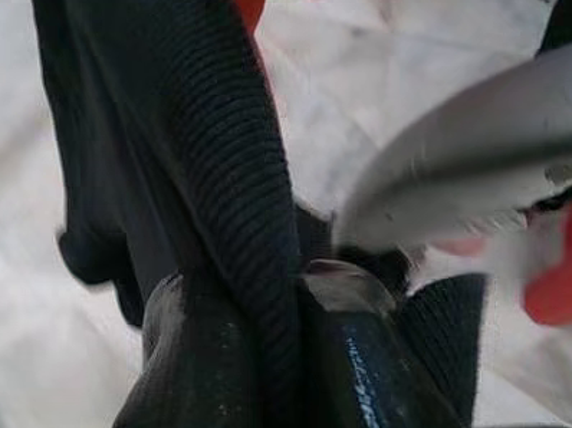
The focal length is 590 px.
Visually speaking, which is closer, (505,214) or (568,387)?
(505,214)

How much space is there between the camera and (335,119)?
1.104 meters

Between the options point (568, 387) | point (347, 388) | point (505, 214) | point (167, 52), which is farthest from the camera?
point (568, 387)

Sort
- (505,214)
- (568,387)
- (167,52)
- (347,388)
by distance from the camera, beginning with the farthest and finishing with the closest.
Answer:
(568,387) → (505,214) → (167,52) → (347,388)

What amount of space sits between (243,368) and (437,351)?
1.19 inches

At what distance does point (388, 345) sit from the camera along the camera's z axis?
6.4 centimetres

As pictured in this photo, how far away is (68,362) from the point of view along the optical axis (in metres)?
0.836

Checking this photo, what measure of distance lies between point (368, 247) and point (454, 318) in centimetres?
45.8

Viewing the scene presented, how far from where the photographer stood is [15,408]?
0.798 metres

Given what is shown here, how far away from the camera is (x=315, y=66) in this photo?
1.154 metres

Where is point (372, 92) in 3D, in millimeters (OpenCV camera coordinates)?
(161, -228, 1143)

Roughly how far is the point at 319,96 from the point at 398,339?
1083 mm

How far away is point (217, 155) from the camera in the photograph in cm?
7.4

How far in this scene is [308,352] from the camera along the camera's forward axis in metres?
0.066

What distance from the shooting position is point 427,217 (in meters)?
0.454

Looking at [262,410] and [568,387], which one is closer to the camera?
[262,410]

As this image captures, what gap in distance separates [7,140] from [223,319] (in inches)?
40.88

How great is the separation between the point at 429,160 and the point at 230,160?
364mm

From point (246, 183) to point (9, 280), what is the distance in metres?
0.918

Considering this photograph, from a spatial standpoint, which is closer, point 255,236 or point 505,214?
point 255,236

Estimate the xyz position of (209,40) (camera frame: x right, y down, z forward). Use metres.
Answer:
(-0.011, -0.024, 0.082)

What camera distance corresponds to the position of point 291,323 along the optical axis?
0.068 metres

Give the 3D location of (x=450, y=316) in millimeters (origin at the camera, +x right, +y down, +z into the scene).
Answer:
(23, 14, 83)
